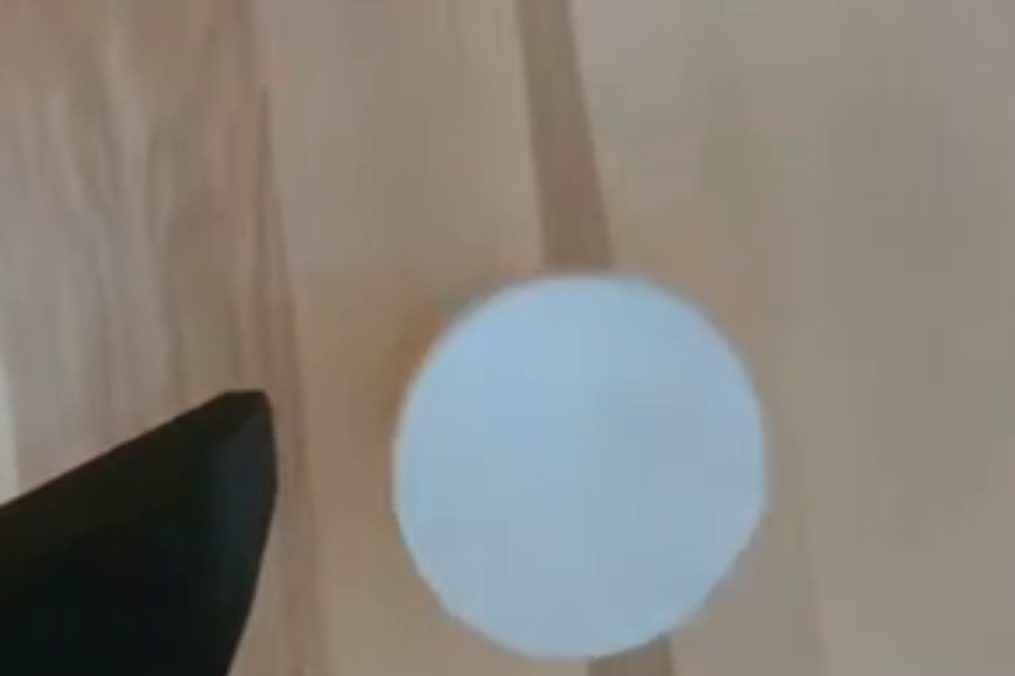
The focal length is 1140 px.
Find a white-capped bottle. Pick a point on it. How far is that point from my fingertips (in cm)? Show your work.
Where the fingertips would meet: pixel (654, 437), depth ≈ 11.0 cm
White-capped bottle: pixel (582, 467), depth ≈ 13.3 cm
Ahead = object depth - fingertip depth = 13.3 - 11.0 = 2.3 cm
Right of the fingertips ≈ -0.6 cm
Down from the fingertips ≈ 0.8 cm
Total distance = √(ahead² + right² + down²) = √(2.3² + (-0.6)² + 0.8²) = 2.5 cm
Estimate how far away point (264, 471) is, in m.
0.104
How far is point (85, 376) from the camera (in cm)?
18.8
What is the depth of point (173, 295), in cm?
19.0
